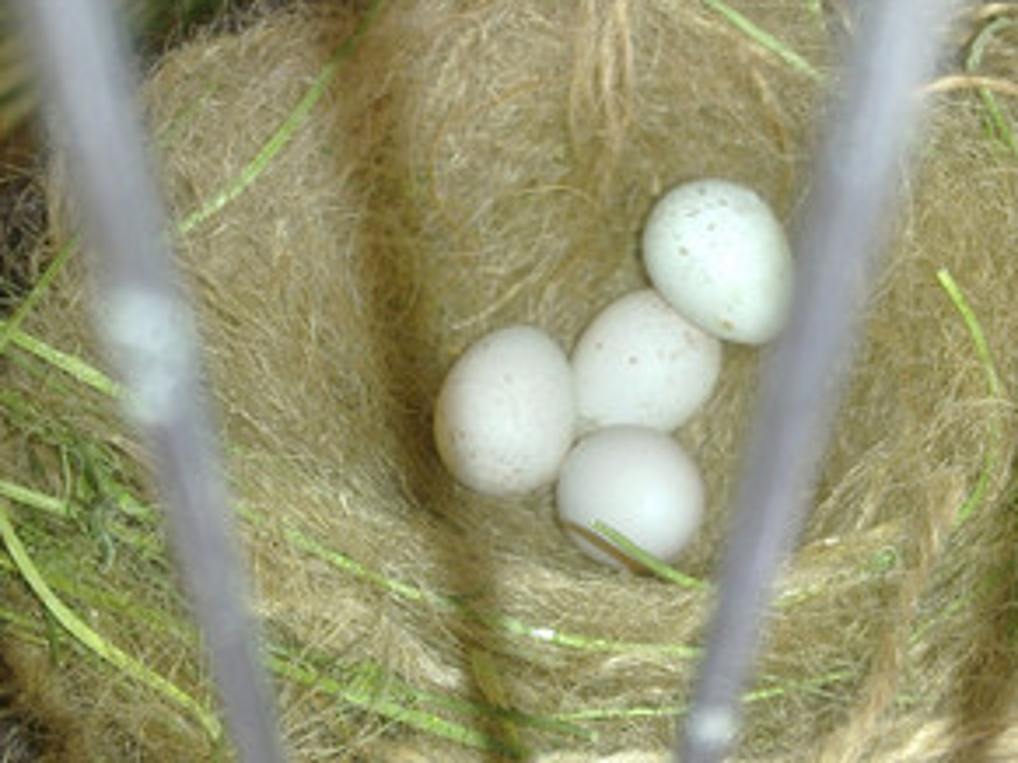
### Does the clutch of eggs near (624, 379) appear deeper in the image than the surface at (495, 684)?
yes

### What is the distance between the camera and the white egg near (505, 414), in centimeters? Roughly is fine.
29 centimeters

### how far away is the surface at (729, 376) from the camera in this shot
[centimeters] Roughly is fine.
31 centimeters

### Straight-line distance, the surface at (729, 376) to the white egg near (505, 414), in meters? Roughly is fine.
0.04 meters

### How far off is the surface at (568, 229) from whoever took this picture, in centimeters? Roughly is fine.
31 centimeters

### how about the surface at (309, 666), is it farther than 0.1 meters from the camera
yes

